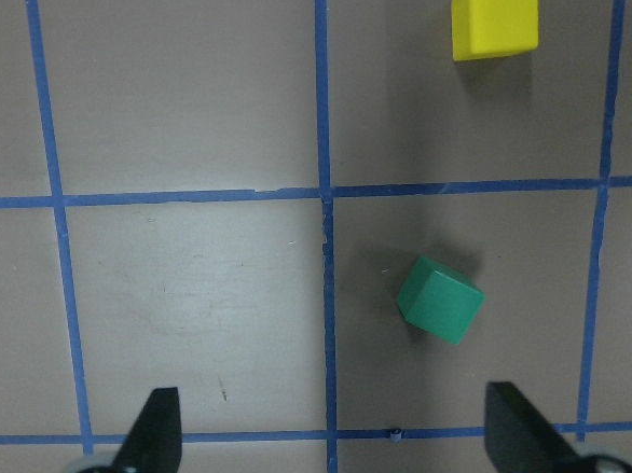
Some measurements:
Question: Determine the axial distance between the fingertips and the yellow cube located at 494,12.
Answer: Roughly 0.228 metres.

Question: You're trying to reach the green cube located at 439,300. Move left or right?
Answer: Right.

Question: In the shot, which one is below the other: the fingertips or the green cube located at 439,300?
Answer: The fingertips.

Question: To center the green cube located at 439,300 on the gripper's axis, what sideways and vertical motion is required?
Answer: 0.107 metres right, then 0.038 metres down.

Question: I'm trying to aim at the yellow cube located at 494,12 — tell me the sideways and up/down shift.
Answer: 0.135 metres right, then 0.182 metres up.

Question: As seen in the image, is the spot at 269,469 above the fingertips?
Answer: No.

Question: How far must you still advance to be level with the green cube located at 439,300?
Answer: Roughly 0.245 metres.

